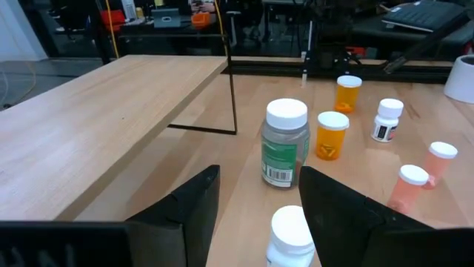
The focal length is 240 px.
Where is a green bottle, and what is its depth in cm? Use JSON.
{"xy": [285, 144], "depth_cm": 30.2}
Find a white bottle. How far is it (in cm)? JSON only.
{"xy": [291, 236], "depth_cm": 19.5}
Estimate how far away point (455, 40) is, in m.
0.73
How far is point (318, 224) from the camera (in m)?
0.09
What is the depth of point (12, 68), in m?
3.26
